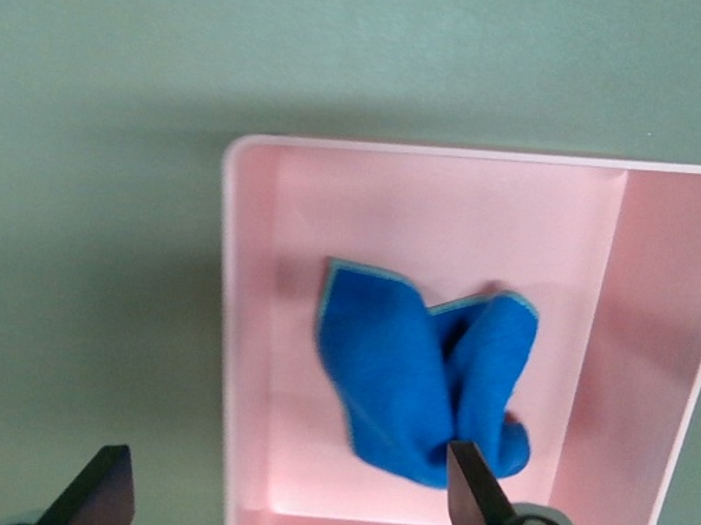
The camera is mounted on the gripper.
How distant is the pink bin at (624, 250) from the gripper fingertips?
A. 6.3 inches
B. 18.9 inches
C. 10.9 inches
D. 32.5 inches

C.

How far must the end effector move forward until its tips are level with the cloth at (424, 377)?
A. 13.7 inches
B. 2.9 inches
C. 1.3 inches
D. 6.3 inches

D.

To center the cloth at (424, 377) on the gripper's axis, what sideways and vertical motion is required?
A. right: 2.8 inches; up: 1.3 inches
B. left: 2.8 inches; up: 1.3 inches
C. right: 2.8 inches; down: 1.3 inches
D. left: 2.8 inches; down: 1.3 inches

C.

